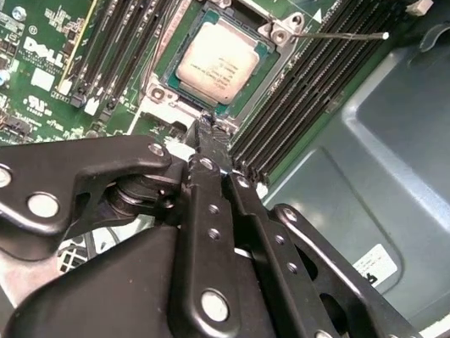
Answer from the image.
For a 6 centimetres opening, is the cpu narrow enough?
Yes.
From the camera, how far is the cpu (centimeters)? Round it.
21
